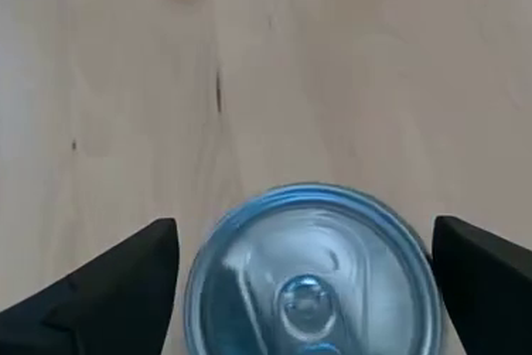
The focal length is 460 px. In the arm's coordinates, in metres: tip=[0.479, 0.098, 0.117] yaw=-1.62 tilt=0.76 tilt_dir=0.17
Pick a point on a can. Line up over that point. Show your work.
Can: pixel (307, 297)
Spot straight below the gripper: (305, 244)
Gap right in the image ≈ 0.001 m
Gap up in the image ≈ -0.013 m
Image right, in the arm's axes = (cos(yaw), sin(yaw)) = (cos(-1.62), sin(-1.62)) = (-0.049, -0.999)
Image up, in the arm's axes = (-sin(yaw), cos(yaw)) = (0.999, -0.049)
Move = gap right × image right + gap up × image up = 0.001 × (-0.049, -0.999) + (-0.013) × (0.999, -0.049) = (-0.013, 0.000) m
New position = tip + move = (0.479, 0.098) + (-0.013, 0.000) = (0.466, 0.098) m
Length of the move = √((-0.013)² + 0.000²) = 0.013 m
Lined up before moving (within 0.02 m)? 0.013 < 0.02, so yes
